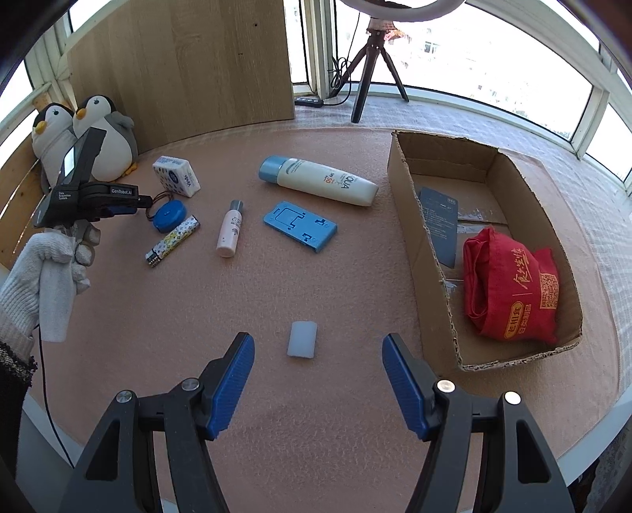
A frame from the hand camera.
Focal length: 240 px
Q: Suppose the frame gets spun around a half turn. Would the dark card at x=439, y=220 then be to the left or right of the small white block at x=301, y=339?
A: left
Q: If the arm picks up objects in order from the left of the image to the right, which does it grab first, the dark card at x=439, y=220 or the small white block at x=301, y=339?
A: the small white block
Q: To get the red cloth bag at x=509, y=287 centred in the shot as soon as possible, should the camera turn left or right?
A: right
